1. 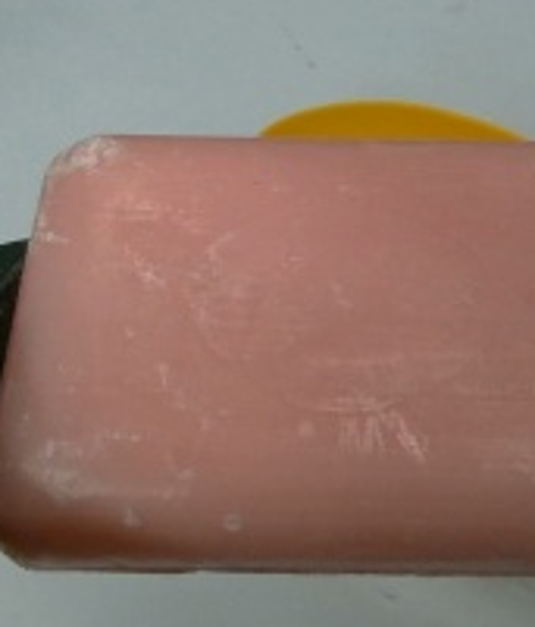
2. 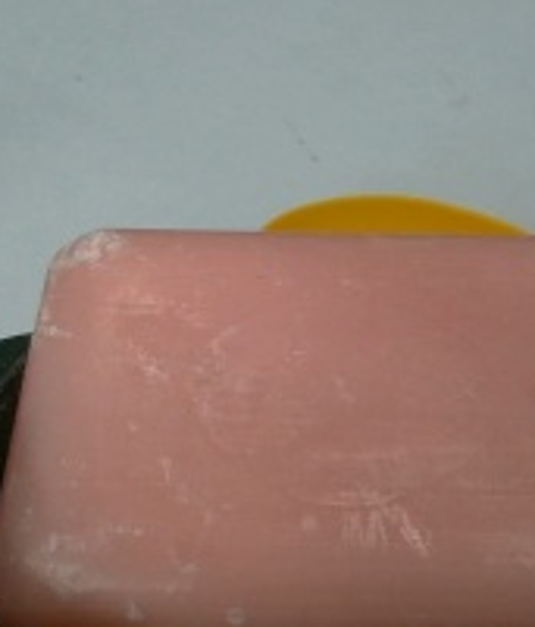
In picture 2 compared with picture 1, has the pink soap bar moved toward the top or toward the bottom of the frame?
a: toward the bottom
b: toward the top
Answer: a
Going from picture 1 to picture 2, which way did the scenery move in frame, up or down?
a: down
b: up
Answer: a
